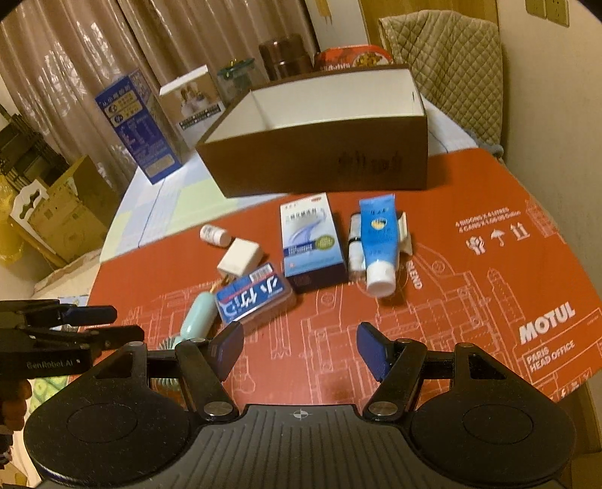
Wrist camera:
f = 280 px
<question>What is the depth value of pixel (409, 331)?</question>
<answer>It's 0.265 metres away.</answer>
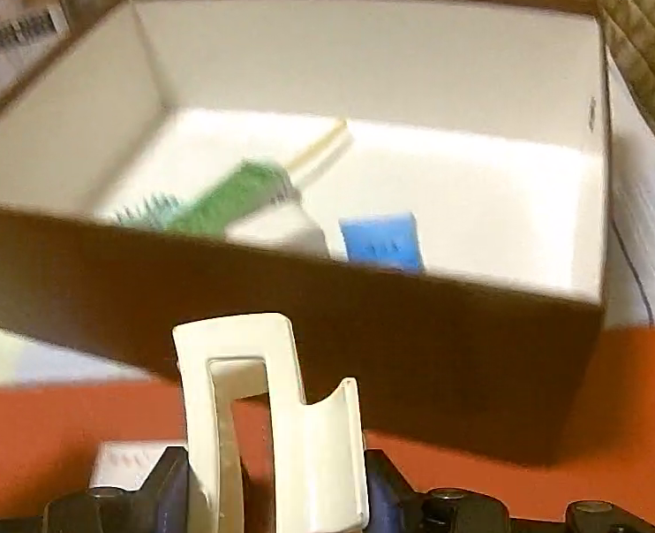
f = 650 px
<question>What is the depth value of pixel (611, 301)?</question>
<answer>It's 0.354 metres away.</answer>
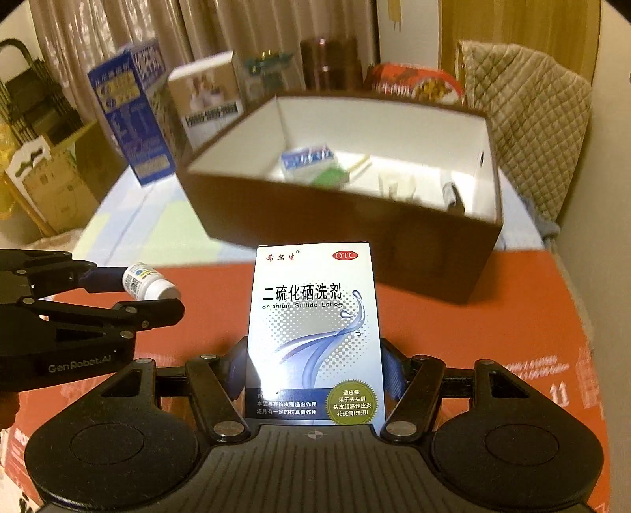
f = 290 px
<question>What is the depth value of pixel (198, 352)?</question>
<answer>It's 0.288 metres away.</answer>
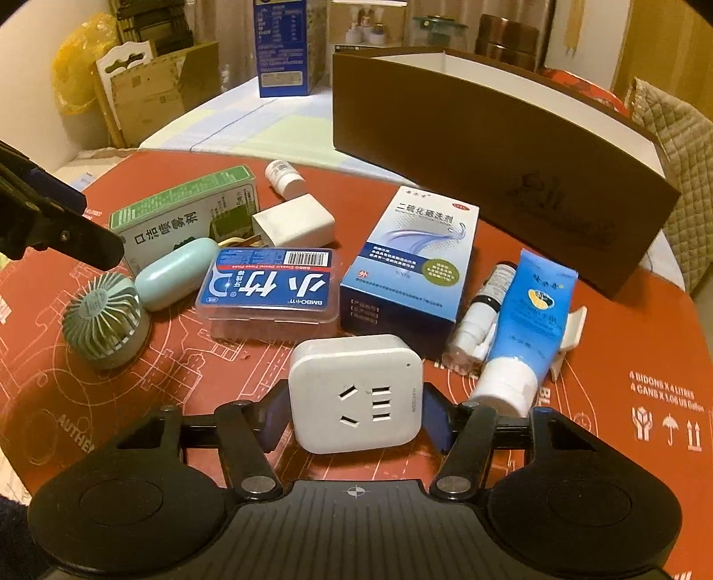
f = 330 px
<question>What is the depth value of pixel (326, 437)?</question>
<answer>It's 0.125 metres away.</answer>
